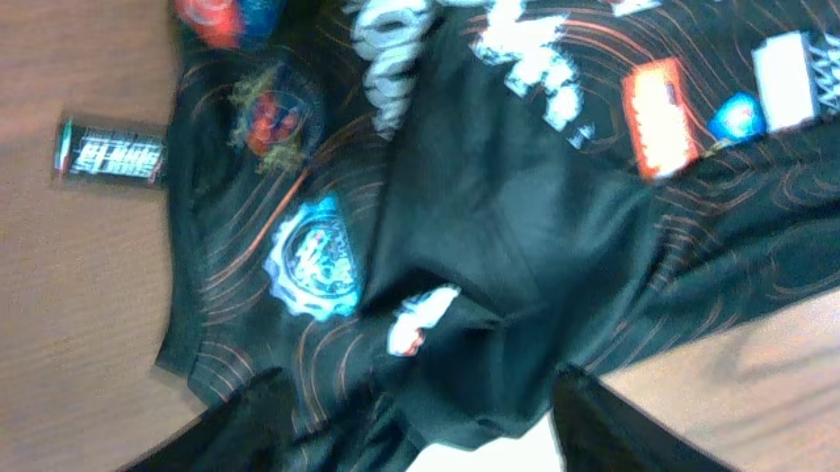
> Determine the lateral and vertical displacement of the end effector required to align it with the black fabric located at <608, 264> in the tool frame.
Aligning the claw with the black fabric located at <608, 264> in the gripper frame takes 9.1 centimeters right and 3.2 centimeters down.
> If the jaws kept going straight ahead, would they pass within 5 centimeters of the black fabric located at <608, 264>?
no
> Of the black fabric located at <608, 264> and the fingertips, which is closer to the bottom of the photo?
The fingertips are nearer the bottom of the photo than the black fabric located at <608, 264>.
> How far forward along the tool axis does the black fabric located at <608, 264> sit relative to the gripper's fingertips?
The forward distance from the fingertips along the gripper's axis to the black fabric located at <608, 264> is 11.1 centimeters.
